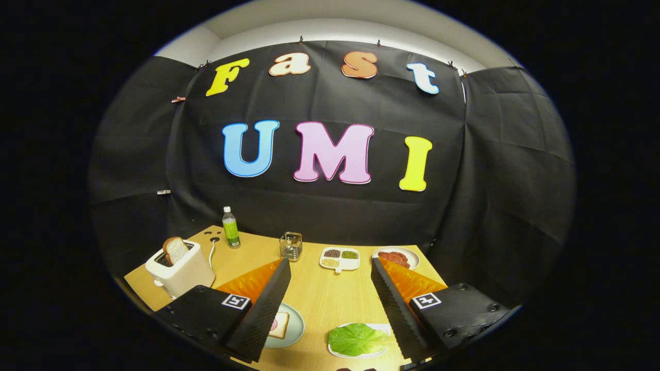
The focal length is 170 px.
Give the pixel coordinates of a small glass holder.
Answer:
(291, 246)

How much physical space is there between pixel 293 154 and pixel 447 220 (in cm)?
95.5

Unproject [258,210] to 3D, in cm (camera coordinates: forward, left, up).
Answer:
(81.9, 39.8, -10.8)

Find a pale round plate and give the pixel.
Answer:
[297, 330]

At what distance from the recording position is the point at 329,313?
34.9 cm

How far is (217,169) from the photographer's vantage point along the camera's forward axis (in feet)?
2.527

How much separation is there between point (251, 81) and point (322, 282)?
116.1 centimetres

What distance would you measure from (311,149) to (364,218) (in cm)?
46.5

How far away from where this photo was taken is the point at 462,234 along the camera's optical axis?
2.426 ft

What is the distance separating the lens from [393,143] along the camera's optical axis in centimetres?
75.2

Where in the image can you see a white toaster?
(180, 269)

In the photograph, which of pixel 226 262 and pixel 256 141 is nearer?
pixel 226 262

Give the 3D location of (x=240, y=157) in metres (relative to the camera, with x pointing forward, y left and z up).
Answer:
(0.757, 0.483, 0.204)

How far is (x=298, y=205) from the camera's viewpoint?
31.99 inches

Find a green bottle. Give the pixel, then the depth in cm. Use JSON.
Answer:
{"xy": [230, 227], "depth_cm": 61.9}

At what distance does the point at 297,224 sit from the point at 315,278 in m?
0.374

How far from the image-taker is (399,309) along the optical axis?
66 mm

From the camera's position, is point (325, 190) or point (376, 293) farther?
point (325, 190)

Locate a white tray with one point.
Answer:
(384, 328)

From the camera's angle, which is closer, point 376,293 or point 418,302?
point 418,302

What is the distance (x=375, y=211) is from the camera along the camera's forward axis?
32.34 inches

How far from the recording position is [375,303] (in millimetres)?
388
